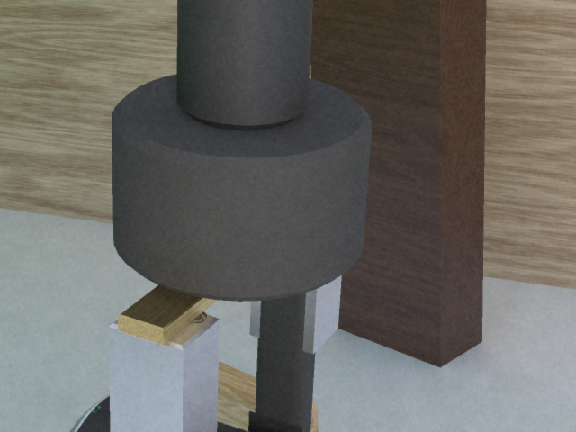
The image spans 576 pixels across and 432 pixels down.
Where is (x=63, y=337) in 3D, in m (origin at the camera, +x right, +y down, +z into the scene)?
(-0.466, 0.253, 2.788)

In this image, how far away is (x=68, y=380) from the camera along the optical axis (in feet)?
8.60

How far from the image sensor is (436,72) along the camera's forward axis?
2373 mm

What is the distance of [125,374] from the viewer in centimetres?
40.8

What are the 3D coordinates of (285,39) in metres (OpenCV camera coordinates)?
(-0.001, -0.052, 0.393)

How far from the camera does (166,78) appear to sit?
0.44 metres

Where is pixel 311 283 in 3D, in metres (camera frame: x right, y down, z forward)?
(0.007, 0.020, 0.409)

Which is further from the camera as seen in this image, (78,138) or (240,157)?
(78,138)

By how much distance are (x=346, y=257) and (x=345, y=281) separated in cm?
229.3

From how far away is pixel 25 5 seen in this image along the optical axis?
321.3cm

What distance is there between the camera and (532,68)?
274.8cm

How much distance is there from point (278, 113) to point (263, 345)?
12.3cm

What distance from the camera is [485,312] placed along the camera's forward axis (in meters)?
2.81

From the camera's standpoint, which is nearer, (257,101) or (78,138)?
(257,101)

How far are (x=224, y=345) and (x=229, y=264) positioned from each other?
7.691ft

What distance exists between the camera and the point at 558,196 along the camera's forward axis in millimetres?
2828

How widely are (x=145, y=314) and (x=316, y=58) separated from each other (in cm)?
219.9

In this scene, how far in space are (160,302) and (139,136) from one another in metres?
0.05

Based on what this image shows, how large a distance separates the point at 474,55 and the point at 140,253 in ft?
6.82

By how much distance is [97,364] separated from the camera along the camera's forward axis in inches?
105.37
